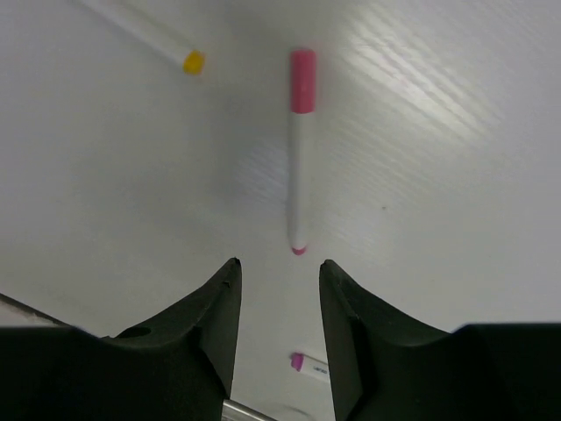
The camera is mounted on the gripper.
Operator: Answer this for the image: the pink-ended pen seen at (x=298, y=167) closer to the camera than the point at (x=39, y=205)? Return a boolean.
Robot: true
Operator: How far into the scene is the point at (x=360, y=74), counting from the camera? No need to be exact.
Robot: ~18 centimetres
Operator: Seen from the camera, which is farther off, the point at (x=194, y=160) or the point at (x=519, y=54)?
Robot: the point at (x=194, y=160)
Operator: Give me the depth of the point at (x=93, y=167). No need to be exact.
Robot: ~22 centimetres
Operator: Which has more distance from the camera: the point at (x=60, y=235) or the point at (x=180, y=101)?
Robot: the point at (x=60, y=235)
